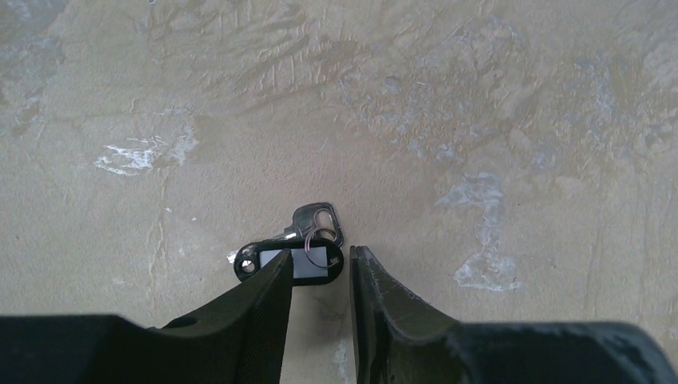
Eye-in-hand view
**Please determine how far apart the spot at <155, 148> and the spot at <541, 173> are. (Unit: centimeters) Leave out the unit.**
18.0

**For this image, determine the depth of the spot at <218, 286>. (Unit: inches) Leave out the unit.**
6.1

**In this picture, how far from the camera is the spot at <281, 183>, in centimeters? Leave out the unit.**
15.6

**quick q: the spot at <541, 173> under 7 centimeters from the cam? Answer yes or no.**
No

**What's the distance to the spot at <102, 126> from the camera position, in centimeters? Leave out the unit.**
15.1

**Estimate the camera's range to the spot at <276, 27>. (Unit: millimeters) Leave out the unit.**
155

